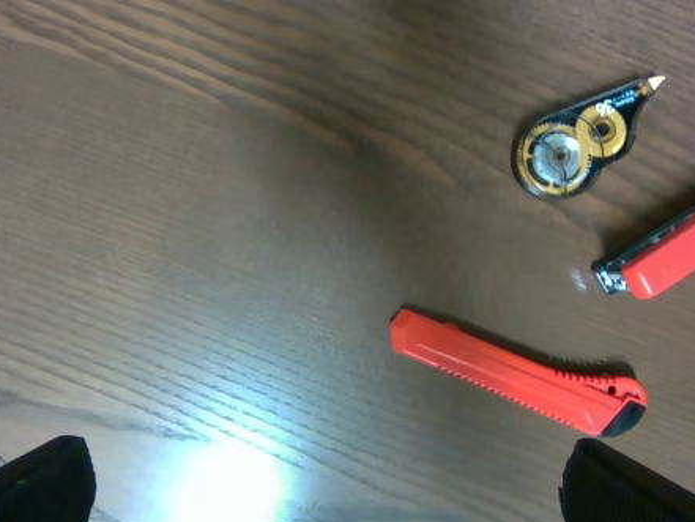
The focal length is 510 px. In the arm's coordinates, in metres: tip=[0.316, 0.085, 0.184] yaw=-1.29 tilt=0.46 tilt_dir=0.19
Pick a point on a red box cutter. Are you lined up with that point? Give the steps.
Red box cutter: pixel (598, 402)
Going straight down, the gripper lands at: (304, 344)
Offset right in the image ≈ 0.162 m
Offset up in the image ≈ -0.029 m
Image right, in the arm's axes = (cos(yaw), sin(yaw)) = (cos(-1.29), sin(-1.29)) = (0.277, -0.961)
Image up, in the arm's axes = (-sin(yaw), cos(yaw)) = (0.961, 0.277)
Move = offset right × image right + offset up × image up = 0.162 × (0.277, -0.961) + (-0.029) × (0.961, 0.277) = (0.017, -0.164) m
Goal = tip + move = (0.316, 0.085) + (0.017, -0.164) = (0.333, -0.079) m
Length of the move = √(0.017² + (-0.164)²) = 0.165 m
Lined up (within 0.02 m)? 0.165 ≥ 0.02, so no
